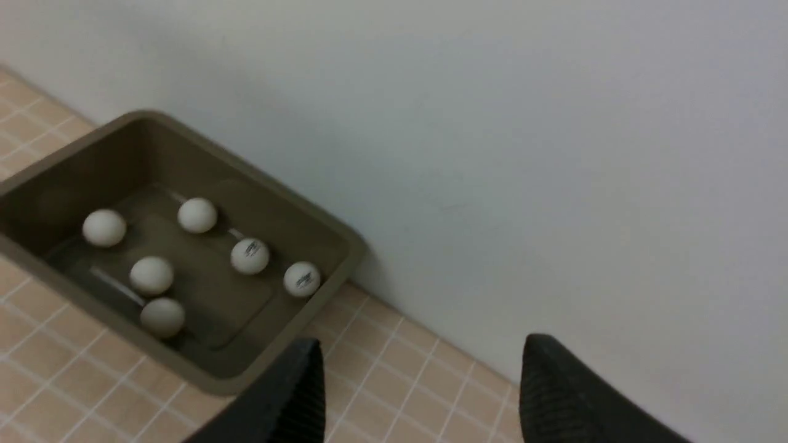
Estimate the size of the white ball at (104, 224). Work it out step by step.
Actual span ≈ 3.9 cm
Edges: (104, 209), (104, 247)
Span in the image = 247 - 209 = 38 px
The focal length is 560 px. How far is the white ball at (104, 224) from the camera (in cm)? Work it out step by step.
Depth = focal length · actual span / span in the image = 560 · 3.9 / 38 = 57.5 cm
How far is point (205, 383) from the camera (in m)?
0.450
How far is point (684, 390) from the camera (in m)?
0.513
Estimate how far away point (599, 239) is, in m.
0.448
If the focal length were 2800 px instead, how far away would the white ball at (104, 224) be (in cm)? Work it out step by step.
Depth = focal length · actual span / span in the image = 2800 · 3.9 / 38 = 287.4 cm
